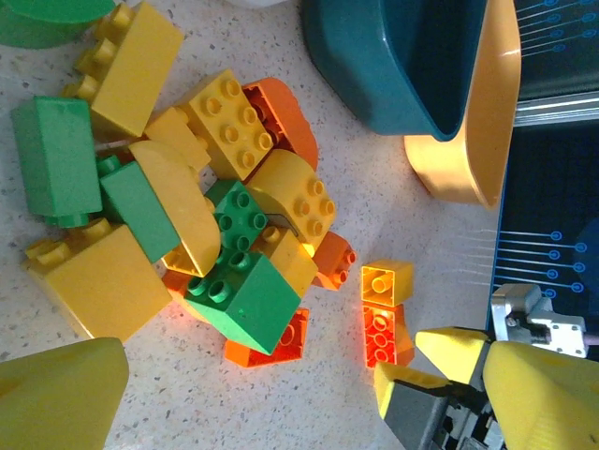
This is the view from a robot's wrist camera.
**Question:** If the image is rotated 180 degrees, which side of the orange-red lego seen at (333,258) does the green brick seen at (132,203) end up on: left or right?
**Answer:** right

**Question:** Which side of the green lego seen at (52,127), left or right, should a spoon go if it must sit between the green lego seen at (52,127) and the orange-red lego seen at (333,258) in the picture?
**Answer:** right

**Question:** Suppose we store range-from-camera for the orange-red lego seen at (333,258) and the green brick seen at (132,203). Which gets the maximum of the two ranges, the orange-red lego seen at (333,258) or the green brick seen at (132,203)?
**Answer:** the orange-red lego

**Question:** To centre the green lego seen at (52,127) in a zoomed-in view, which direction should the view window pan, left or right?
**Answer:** left

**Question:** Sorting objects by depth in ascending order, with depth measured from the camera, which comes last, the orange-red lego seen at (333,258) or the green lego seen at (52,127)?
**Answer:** the orange-red lego

